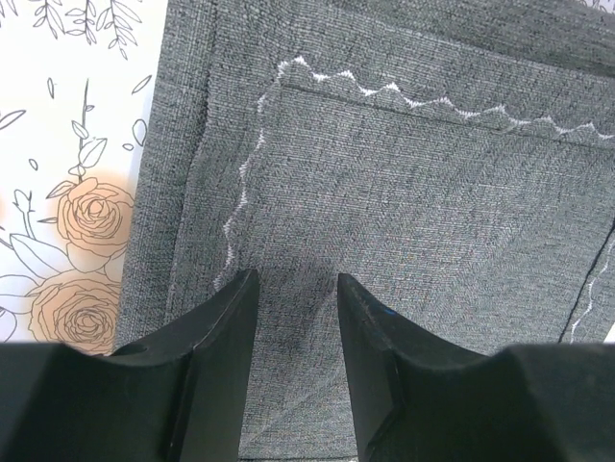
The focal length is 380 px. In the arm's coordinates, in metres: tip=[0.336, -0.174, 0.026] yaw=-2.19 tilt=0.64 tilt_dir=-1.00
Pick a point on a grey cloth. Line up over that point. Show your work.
Grey cloth: pixel (424, 156)
Going straight down, the gripper lands at: (292, 273)
Gap right in the image ≈ 0.057 m
Gap up in the image ≈ 0.046 m
Image right, in the arm's axes = (cos(yaw), sin(yaw)) = (cos(-2.19), sin(-2.19)) = (-0.580, -0.814)
Image up, in the arm's axes = (-sin(yaw), cos(yaw)) = (0.814, -0.580)
Move = gap right × image right + gap up × image up = 0.057 × (-0.580, -0.814) + 0.046 × (0.814, -0.580) = (0.004, -0.073) m
Target = tip + move = (0.336, -0.174) + (0.004, -0.073) = (0.340, -0.247) m
Distance to move = √(0.004² + (-0.073)²) = 0.073 m
Lined up to begin with (within 0.02 m)? 0.073 ≥ 0.02, so no
